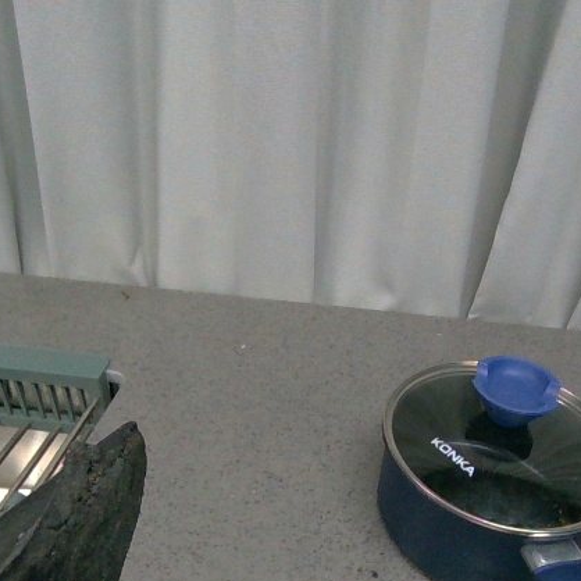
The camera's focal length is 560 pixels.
Measuring the lid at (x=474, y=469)'s sideways offset from the gripper along the camera's right-to-left axis, is it positive or negative? negative
When packing items in order from the camera's right side to its left side, would the gripper be packed before the lid? no
